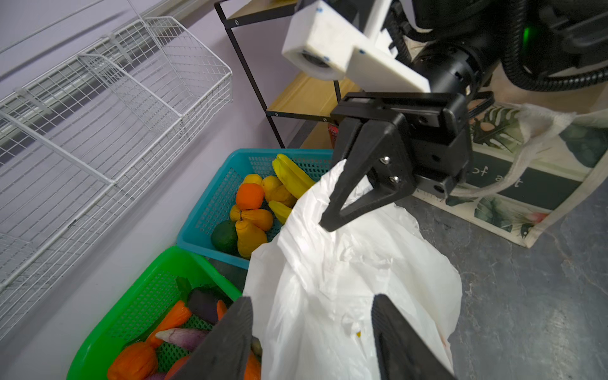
tool tip to the white plastic bag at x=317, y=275 along axis	1.8 in
side shift to align with the white plastic bag	right 0.3 in
